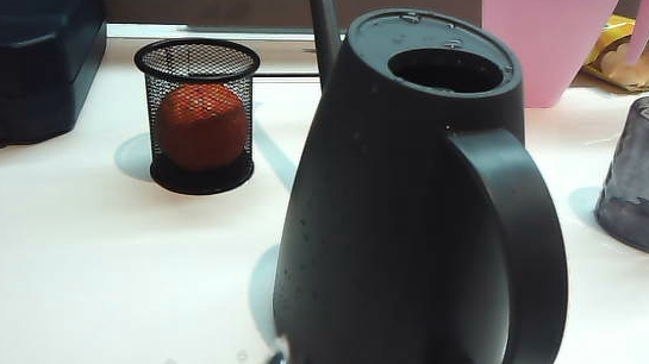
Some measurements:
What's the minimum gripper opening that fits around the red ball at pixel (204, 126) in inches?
2.7 inches

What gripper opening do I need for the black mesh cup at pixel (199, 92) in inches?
3.1 inches

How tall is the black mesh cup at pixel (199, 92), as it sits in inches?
3.8 inches

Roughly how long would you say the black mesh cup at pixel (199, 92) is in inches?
5.0 inches

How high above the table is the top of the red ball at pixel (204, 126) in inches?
3.3 inches

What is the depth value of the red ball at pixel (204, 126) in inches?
15.9 inches

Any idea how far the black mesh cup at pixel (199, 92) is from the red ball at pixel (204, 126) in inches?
1.0 inches

